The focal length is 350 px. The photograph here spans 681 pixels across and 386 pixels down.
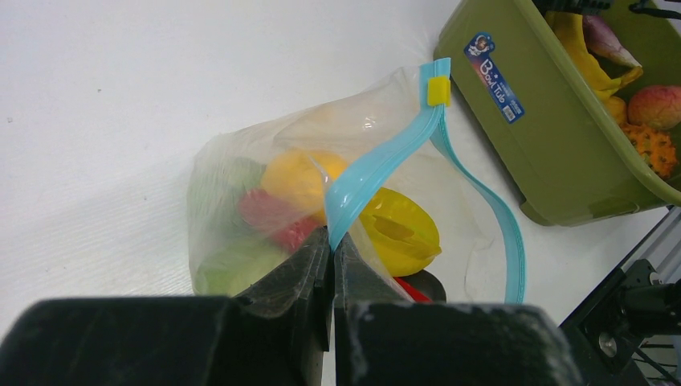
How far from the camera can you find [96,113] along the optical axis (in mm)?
335

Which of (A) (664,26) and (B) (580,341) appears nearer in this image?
(B) (580,341)

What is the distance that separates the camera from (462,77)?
462 mm

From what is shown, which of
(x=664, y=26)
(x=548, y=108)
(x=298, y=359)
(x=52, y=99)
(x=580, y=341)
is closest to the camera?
(x=298, y=359)

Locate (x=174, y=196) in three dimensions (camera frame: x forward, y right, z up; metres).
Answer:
(0.332, -0.163, 0.001)

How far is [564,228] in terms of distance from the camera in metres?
0.485

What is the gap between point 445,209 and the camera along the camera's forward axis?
1.414 feet

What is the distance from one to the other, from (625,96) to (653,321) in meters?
0.319

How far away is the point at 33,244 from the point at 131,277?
0.258ft

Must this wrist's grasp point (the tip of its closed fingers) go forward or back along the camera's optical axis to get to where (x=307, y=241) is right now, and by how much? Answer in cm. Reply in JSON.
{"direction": "back", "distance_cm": 2.4}

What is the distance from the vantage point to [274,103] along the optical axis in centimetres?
40.6

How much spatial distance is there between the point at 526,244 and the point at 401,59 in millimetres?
306

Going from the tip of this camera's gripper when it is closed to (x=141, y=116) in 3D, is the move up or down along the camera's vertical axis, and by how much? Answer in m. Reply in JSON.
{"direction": "up", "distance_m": 0.098}

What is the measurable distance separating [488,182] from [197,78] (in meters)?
0.382

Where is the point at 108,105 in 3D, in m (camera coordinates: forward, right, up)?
(0.341, -0.234, 0.090)

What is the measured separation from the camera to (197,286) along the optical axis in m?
0.306

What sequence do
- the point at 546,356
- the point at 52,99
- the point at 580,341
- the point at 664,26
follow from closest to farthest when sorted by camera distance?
1. the point at 546,356
2. the point at 52,99
3. the point at 580,341
4. the point at 664,26

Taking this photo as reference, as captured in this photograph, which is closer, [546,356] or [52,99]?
[546,356]

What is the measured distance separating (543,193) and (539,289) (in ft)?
0.399

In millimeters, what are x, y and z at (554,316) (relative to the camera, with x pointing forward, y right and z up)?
(429, 260, -148)

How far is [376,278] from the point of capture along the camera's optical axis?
92mm

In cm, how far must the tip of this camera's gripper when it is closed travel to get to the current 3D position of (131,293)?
23.5

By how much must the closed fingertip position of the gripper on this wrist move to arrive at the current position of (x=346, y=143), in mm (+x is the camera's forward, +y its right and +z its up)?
(262, 6, 80)

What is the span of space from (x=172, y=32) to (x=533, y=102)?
1.366ft

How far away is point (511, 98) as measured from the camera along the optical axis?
1.334 ft

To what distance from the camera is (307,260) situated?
0.104 metres

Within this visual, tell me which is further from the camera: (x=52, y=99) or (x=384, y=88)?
(x=384, y=88)
